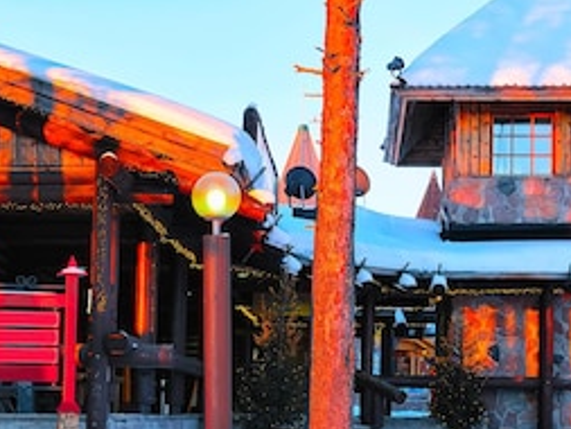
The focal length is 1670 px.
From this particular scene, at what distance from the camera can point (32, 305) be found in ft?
55.5

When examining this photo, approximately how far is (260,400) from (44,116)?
6.30m

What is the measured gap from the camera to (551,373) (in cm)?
2586

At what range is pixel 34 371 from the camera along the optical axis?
16777 mm

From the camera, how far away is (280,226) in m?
25.5

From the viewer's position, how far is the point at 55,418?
55.6 ft

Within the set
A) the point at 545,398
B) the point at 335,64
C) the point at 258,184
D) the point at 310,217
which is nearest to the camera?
the point at 335,64

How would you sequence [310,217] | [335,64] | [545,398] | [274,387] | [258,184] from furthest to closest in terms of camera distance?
1. [310,217]
2. [545,398]
3. [274,387]
4. [258,184]
5. [335,64]

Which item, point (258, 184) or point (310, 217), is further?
point (310, 217)

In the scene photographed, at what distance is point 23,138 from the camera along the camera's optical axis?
17.3 m

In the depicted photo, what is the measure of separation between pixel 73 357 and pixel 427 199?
1191 inches

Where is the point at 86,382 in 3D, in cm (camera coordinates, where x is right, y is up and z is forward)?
(-207, -176, 1745)

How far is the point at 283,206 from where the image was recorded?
3233 cm

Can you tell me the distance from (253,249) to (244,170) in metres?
6.45

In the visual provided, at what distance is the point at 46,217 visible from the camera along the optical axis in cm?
2174

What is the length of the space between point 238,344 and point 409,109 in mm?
5084

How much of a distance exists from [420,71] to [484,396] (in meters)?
5.11

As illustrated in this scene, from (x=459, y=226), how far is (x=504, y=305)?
4.69 feet

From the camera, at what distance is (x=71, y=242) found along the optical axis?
24.2 metres

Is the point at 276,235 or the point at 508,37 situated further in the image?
the point at 508,37

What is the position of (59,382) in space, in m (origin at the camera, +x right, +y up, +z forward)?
(-2.29, -1.71, 16.93)

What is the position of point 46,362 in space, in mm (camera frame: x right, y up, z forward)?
(-2402, -1489, 16766)

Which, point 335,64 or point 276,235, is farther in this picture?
point 276,235
